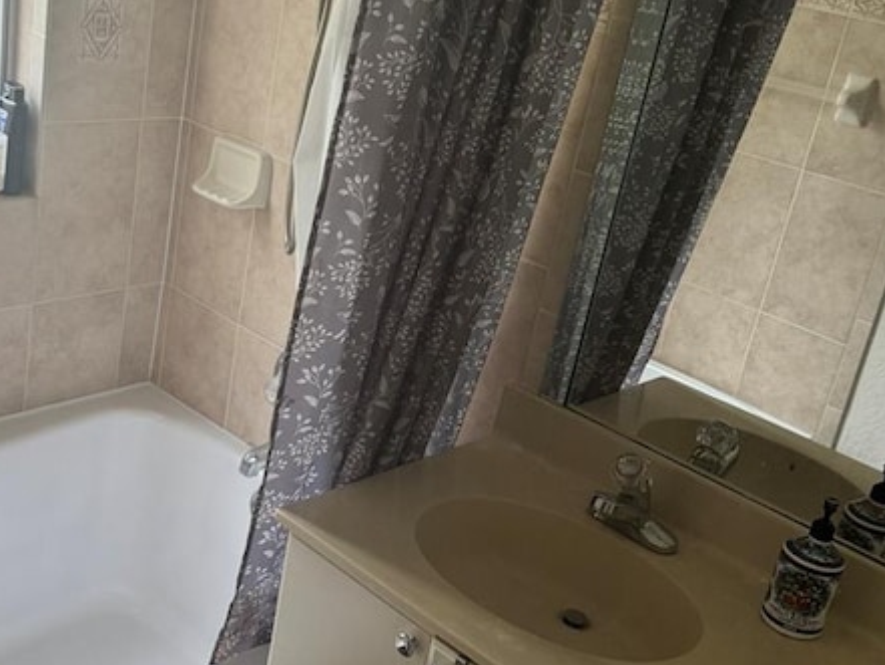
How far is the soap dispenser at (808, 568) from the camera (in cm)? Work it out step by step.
Endpoints: (832, 499), (786, 636)
Actual span ≈ 19.2 cm
Apparent span = √((832 − 786)² + (636 − 499)²) = 145 px
Focal length ≈ 1180 px
Depth = focal length × actual span / apparent span = 1180 × 19.2 / 145 = 156.2 cm
